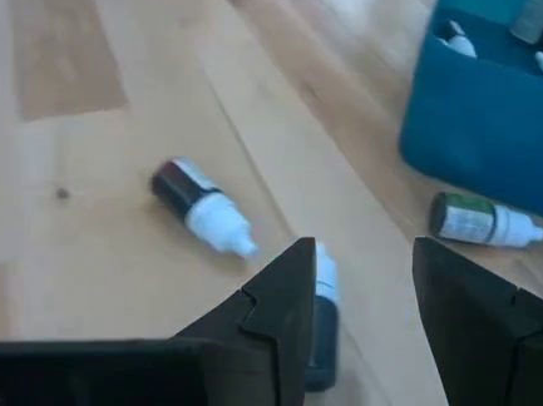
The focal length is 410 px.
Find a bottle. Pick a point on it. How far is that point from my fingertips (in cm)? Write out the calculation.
Where the fingertips would meet: pixel (365, 252), depth ≈ 10.9 cm
Bottle: pixel (192, 197), depth ≈ 14.7 cm
Forward = object depth - fingertip depth = 14.7 - 10.9 = 3.8 cm
Right of the fingertips ≈ -5.8 cm
Down from the fingertips ≈ -1.3 cm
Distance = √(forward² + right² + down²) = √(3.8² + (-5.8)² + (-1.3)²) = 7.1 cm
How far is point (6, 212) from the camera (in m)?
0.148
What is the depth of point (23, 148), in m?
0.170
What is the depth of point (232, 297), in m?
0.073
